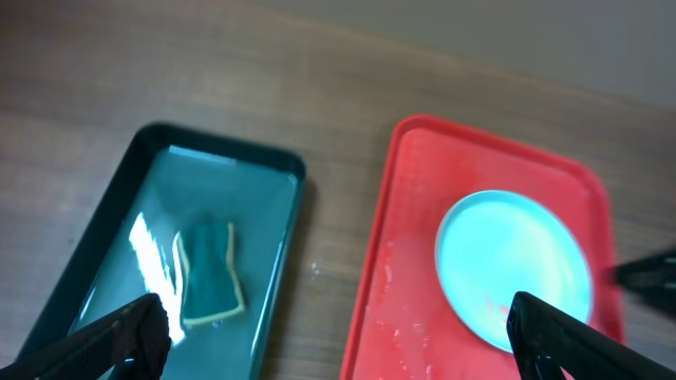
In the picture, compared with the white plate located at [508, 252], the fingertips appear lower.
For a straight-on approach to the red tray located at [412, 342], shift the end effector 7.6 centimeters to the right and 22.1 centimeters down.
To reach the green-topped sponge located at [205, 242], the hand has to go left.
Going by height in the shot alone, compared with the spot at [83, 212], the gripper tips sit lower.
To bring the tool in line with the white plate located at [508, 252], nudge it right.
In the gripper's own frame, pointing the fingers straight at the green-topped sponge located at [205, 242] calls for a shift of 12.9 centimeters to the left and 11.9 centimeters down.
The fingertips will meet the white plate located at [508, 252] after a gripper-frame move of 20.3 centimeters to the right, 17.3 centimeters down and 26.3 centimeters forward.
